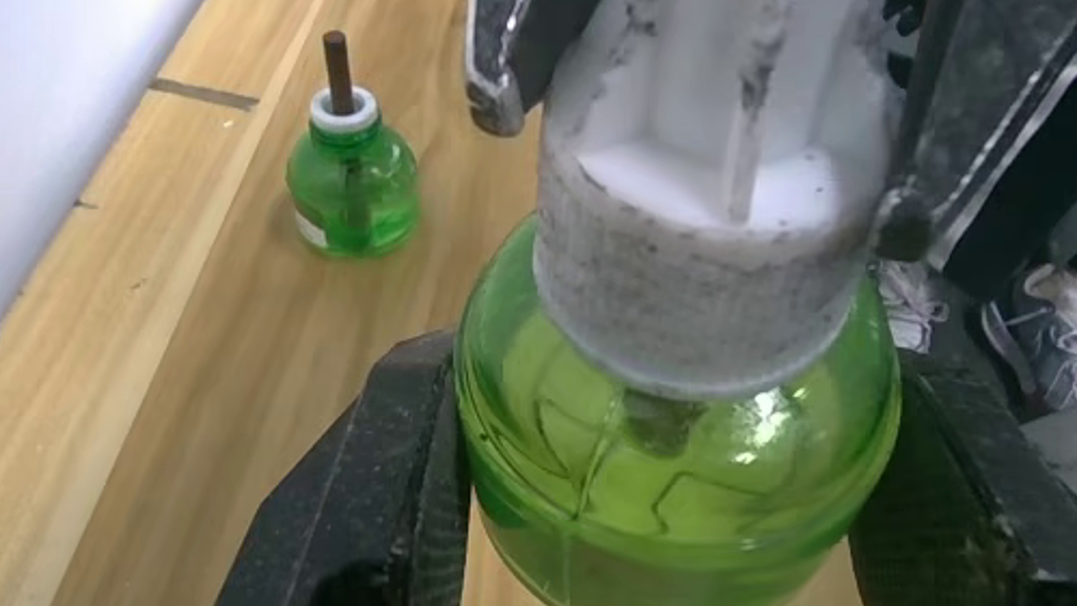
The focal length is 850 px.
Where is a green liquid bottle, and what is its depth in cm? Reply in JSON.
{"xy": [676, 486], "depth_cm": 7.0}
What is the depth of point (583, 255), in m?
0.061
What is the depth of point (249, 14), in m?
0.376
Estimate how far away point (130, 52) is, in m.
0.347
